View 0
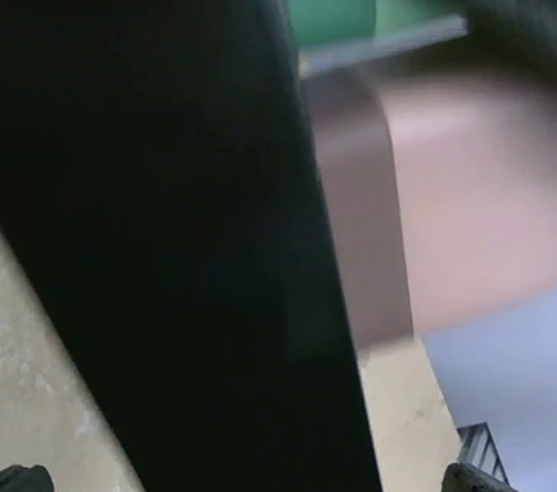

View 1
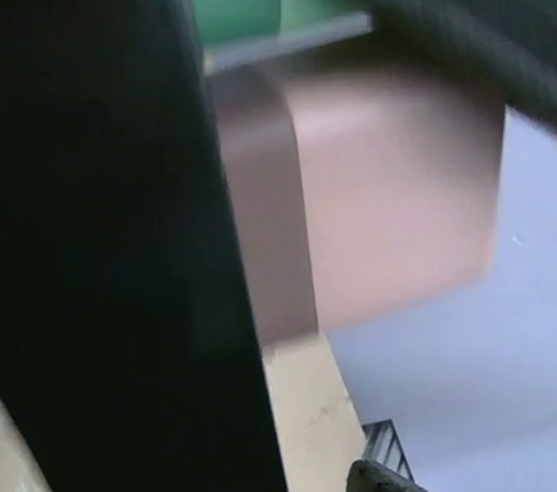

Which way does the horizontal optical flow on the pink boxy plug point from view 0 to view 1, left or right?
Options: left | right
left
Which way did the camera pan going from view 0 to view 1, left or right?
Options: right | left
right
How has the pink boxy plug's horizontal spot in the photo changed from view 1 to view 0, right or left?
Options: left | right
right
